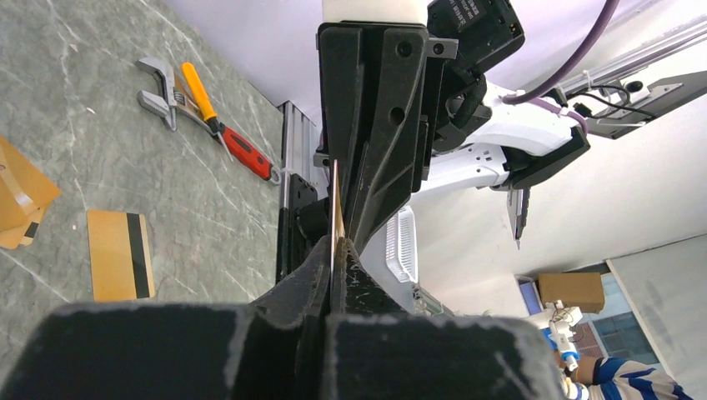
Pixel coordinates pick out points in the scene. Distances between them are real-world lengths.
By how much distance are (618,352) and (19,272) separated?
2.778 m

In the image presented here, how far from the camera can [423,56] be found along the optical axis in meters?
0.180

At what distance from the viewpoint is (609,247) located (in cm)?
214.1

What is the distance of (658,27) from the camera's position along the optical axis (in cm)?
72.8

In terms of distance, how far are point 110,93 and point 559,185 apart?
153.7cm

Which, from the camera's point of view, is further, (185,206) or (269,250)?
(269,250)

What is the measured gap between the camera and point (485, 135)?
15.71 inches

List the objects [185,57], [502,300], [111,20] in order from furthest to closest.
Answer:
[502,300] > [185,57] > [111,20]

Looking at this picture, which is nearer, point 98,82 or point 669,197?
point 98,82

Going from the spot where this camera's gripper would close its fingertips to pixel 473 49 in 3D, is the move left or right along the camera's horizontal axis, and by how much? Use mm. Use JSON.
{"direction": "right", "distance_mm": 92}

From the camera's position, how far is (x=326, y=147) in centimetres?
24.0

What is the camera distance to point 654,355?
6.721 ft

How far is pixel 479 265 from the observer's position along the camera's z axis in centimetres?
215.5

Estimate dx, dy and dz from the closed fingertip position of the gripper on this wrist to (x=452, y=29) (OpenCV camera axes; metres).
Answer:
(0.075, -0.137, 0.098)

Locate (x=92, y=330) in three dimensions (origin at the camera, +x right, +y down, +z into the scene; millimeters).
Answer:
(-24, 12, 32)

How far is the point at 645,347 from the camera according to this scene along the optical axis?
82.23 inches

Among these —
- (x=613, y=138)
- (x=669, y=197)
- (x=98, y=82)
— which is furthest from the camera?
(x=669, y=197)

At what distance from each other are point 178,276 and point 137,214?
0.075 meters

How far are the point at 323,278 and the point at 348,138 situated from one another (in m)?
0.106

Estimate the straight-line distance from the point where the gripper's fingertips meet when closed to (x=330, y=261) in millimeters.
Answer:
38

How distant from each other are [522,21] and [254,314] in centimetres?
81.1

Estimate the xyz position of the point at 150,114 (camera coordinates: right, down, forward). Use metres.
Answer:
(-0.240, -0.104, 0.425)

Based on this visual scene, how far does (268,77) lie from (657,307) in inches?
101.77

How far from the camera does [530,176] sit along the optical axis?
19.73 inches

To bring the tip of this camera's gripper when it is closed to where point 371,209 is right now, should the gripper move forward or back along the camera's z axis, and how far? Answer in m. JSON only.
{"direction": "forward", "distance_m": 0.043}

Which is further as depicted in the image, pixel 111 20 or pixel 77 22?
pixel 111 20

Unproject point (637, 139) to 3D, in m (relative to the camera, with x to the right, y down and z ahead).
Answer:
(1.005, -0.221, 1.256)
